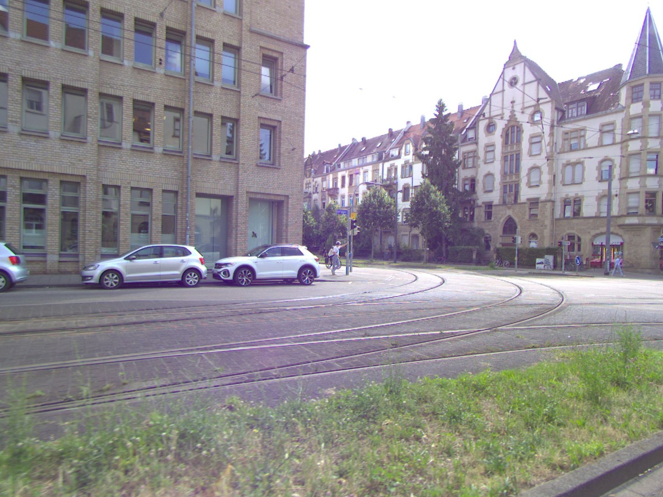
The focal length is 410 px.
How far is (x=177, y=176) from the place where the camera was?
1799cm

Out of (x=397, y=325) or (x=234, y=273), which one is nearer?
(x=397, y=325)

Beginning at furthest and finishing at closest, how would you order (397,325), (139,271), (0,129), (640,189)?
(640,189) > (0,129) > (139,271) > (397,325)

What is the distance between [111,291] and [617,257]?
151 feet

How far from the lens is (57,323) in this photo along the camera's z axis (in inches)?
276

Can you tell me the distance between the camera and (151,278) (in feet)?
44.0

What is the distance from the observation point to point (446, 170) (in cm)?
5891

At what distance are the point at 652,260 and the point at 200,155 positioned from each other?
4397cm

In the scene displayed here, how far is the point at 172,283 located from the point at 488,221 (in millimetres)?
45994

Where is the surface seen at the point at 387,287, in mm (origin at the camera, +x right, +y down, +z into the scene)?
(2025, 1386, 15168)

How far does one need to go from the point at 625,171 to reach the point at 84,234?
1840 inches

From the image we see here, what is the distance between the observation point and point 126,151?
55.5ft

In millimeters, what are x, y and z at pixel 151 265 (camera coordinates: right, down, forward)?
(-5876, 548, 13320)

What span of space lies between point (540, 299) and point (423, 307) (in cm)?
479

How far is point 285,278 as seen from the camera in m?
17.4

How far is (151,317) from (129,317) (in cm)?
39

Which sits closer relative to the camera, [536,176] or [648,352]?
[648,352]

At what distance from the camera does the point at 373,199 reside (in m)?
47.8

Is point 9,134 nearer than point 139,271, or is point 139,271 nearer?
point 139,271

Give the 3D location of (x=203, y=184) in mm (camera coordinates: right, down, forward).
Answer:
(-5837, -2789, 18588)

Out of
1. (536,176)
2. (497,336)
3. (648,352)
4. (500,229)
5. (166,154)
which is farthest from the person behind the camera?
(500,229)

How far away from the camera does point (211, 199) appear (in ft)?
65.4

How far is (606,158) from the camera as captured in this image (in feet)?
143
